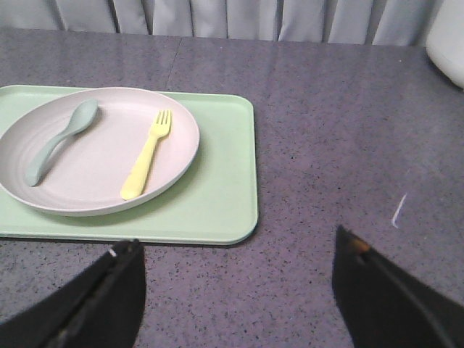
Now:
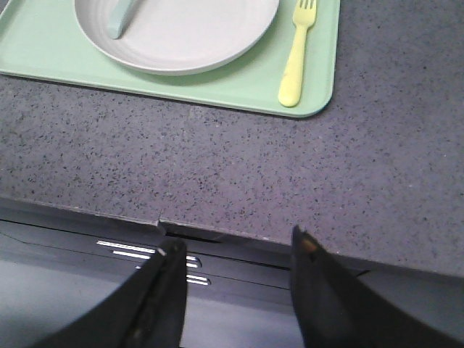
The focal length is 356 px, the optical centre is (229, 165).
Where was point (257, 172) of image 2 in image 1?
[188, 311]
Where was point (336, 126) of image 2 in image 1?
[267, 250]
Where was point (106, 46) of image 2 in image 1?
[22, 193]
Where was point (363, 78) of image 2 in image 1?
[286, 202]
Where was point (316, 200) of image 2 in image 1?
[257, 337]
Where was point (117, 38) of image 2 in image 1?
[35, 185]
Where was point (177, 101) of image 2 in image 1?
[98, 242]
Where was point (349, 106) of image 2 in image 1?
[277, 229]
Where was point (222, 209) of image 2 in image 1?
out of view
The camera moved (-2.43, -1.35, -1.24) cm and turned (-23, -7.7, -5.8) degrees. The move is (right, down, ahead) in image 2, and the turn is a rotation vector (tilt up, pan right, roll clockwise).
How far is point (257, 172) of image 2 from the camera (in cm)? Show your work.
In image 1: (188, 311)
Lens distortion: small
Without the rotation = (188, 311) rotated by (23, 7.7, 5.8) degrees = (231, 158)
Disparity in x = 231 - 257 = -26 px
Pixels from centre = 231 - 229 = 2 px
Depth = (focal length * move right - pixels from centre * move ahead) / disparity = (356 * (-2.43) - 2 * (-1.24)) / (-26) = (-865.08 - (-2.48)) / (-26) = -862.6 / (-26) = 33.2 cm
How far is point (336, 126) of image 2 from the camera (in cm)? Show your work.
In image 1: (267, 250)
Lens distortion: small
Without the rotation = (267, 250) rotated by (23, 7.7, 5.8) degrees = (314, 111)
Disparity in x = 314 - 336 = -22 px
Pixels from centre = 314 - 229 = 85 px
Depth = (focal length * move right - pixels from centre * move ahead) / disparity = (356 * (-2.43) - 85 * (-1.24)) / (-22) = (-865.08 - (-105.4)) / (-22) = -759.68 / (-22) = 34.5 cm
